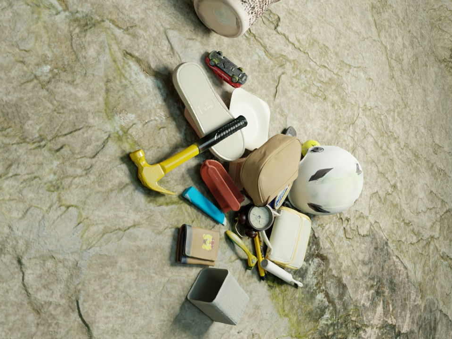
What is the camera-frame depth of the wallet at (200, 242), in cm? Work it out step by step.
Opposite edges: (177, 245), (218, 245)
Real size across the view: about 9.9 cm
Size in pixels = 218 - 177 = 41 px
Focal length: about 430 px
Depth = focal length * real size / size in pixels = 430 * 9.9 / 41 = 103.8 cm
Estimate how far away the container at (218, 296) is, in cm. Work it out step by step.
Opposite edges: (194, 280), (245, 309)
Real size across the view: about 13.7 cm
Size in pixels = sqrt((245 - 194)^2 + (309 - 280)^2) = 59 px
Depth = focal length * real size / size in pixels = 430 * 13.7 / 59 = 99.8 cm
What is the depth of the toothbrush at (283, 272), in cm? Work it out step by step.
Opposite edges: (261, 261), (302, 286)
Real size across the view: about 13.9 cm
Size in pixels = sqrt((302 - 261)^2 + (286 - 261)^2) = 48 px
Depth = focal length * real size / size in pixels = 430 * 13.9 / 48 = 124.5 cm
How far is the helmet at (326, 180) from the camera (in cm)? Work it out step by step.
Opposite edges: (292, 184), (363, 184)
Real size across the view: about 22.1 cm
Size in pixels = 363 - 292 = 71 px
Depth = focal length * real size / size in pixels = 430 * 22.1 / 71 = 133.8 cm
